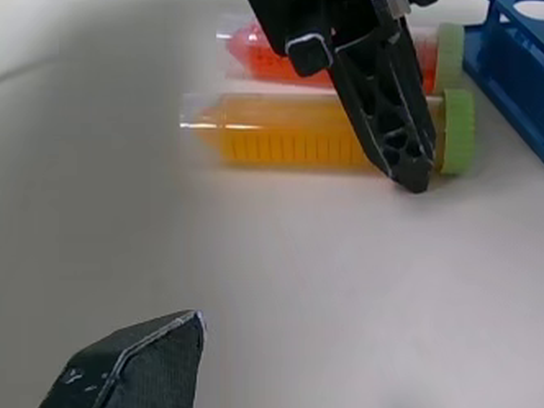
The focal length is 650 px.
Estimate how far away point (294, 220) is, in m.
0.239
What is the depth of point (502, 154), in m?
0.281
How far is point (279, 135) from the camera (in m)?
0.256
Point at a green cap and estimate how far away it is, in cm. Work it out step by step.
Position in the image: (459, 146)
Endpoints: (456, 175), (461, 88)
Span in pixels = √((461 − 456)² + (175 − 88)²) = 87 px
Real span ≈ 3.6 cm
Depth = focal length × real span ÷ span in pixels = 650 × 3.6 ÷ 87 = 26.9 cm
